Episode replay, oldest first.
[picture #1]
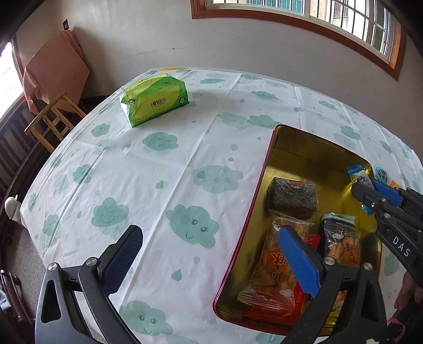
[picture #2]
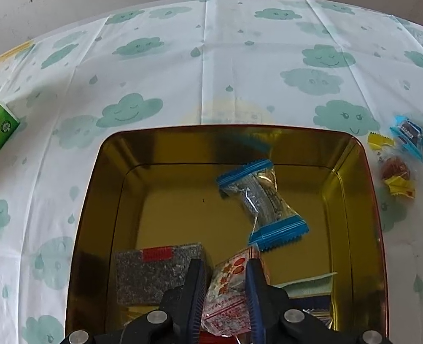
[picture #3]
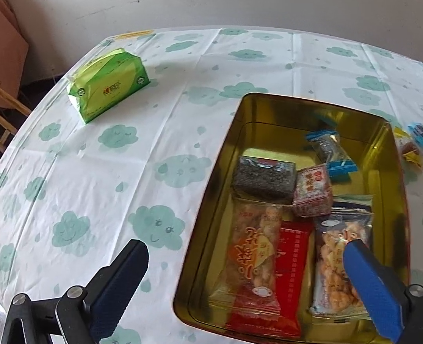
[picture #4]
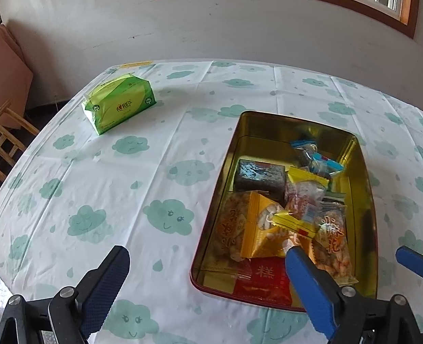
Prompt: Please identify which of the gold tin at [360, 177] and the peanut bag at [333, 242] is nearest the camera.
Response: The peanut bag.

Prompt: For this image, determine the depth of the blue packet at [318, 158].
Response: 24.3 centimetres.

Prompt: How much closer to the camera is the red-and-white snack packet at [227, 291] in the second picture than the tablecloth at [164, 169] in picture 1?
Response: 11.4 centimetres.

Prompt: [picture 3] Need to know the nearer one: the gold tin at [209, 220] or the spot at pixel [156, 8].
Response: The gold tin at [209, 220].

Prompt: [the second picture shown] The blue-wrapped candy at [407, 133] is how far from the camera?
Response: 18.0 centimetres.

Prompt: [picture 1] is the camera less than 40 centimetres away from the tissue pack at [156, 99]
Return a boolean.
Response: True

